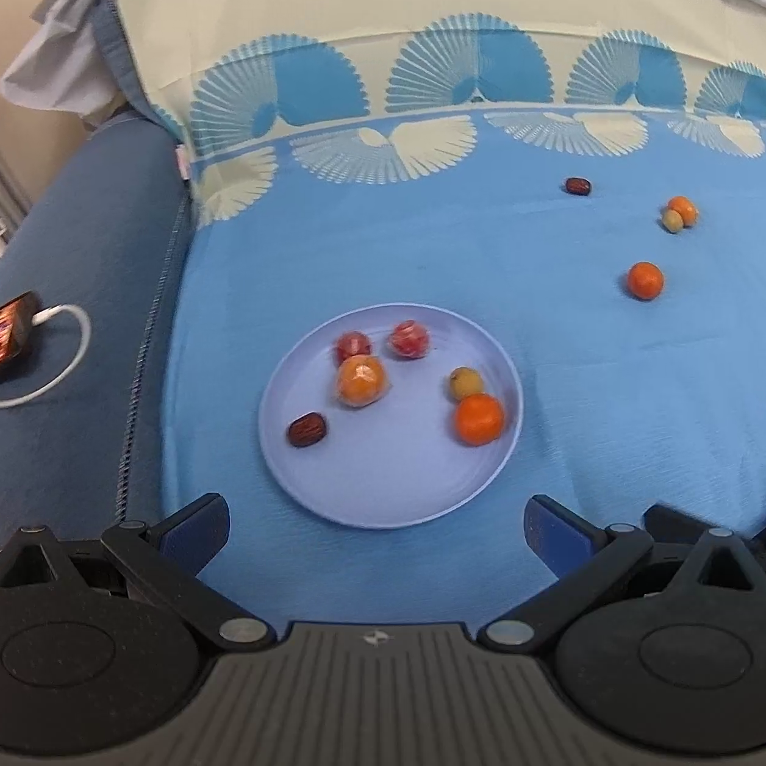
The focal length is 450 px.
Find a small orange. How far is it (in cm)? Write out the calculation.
Pixel: (479, 417)
Endpoints: (479, 393), (479, 445)
Size in pixels = 445 - 393 = 52 px
Real size ≈ 3.8 cm
Distance from the camera = focal length * real size / size in pixels = 450 * 3.8 / 52 = 32.9 cm
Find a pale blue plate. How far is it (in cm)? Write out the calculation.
Pixel: (391, 464)
Endpoints: (266, 463), (514, 368)
Size in pixels = sqrt((514 - 266)^2 + (463 - 368)^2) = 266 px
Real size ≈ 20.1 cm
Distance from the camera = focal length * real size / size in pixels = 450 * 20.1 / 266 = 34.0 cm
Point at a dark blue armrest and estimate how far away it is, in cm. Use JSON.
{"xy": [69, 461], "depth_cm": 25.8}
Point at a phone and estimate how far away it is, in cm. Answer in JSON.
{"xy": [1, 340], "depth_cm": 24.4}
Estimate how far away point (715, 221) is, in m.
0.433
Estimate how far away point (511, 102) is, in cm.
60.1
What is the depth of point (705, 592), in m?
0.059
